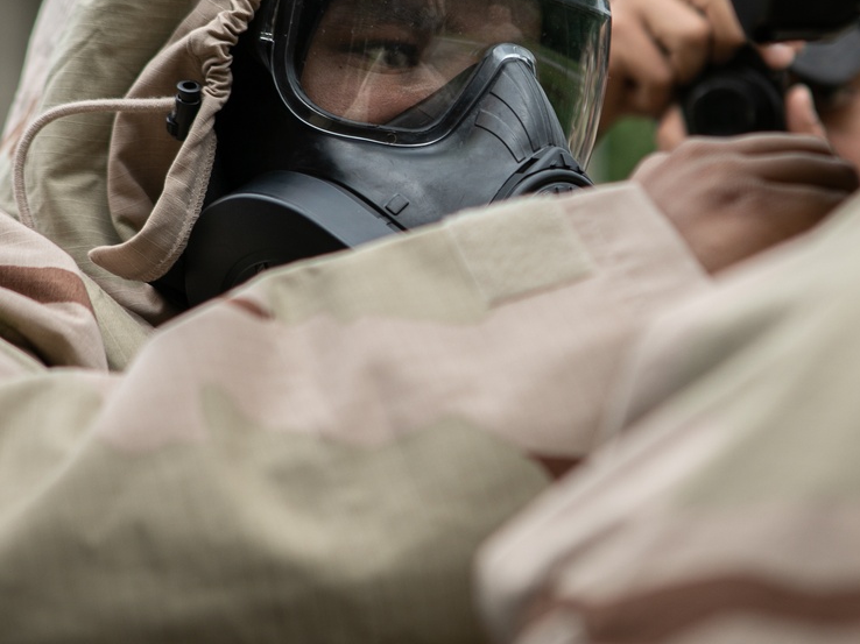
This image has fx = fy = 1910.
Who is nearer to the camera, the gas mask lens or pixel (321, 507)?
pixel (321, 507)

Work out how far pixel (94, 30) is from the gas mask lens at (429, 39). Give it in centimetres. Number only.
14.8

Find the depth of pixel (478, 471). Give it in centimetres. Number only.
53.2

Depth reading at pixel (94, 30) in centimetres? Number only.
84.4

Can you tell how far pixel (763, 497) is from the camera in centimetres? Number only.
45.4

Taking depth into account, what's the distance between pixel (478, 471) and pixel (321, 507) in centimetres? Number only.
4.6

